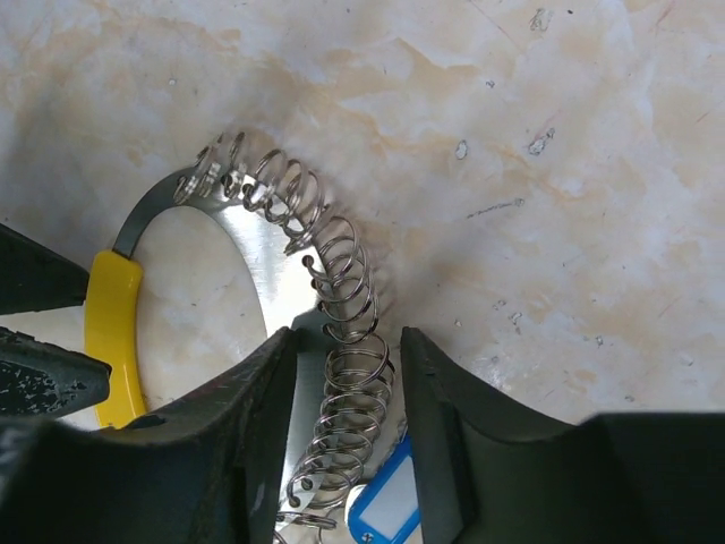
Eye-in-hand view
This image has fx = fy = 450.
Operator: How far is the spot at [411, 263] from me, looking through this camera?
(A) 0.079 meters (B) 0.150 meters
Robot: (B) 0.150 meters
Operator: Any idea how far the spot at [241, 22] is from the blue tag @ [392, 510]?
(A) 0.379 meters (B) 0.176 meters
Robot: (B) 0.176 meters
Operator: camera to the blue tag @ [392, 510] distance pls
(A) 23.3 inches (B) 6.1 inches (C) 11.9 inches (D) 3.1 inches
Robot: (B) 6.1 inches
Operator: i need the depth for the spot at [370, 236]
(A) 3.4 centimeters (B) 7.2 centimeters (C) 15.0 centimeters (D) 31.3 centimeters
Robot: (C) 15.0 centimeters
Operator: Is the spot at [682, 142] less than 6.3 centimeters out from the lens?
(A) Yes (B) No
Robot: (B) No
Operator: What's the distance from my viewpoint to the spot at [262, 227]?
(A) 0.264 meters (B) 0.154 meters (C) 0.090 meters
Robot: (B) 0.154 meters
